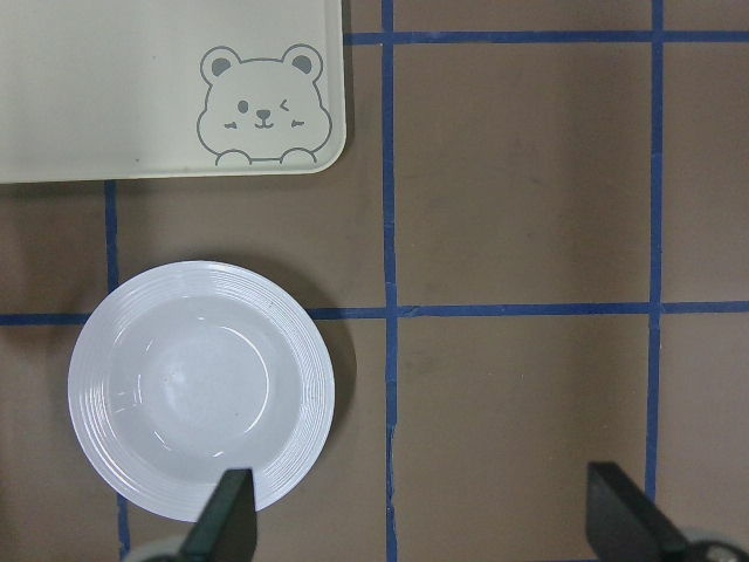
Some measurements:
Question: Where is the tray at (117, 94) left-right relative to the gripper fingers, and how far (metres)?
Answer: 0.237 m left.

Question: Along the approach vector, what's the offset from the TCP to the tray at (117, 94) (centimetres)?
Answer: 33.0 cm.

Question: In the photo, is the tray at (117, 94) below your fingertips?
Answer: No.

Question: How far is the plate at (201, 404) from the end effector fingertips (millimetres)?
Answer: 369 mm.

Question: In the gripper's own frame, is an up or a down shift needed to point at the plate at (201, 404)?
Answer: Down.

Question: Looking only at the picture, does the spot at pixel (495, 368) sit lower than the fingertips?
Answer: No.

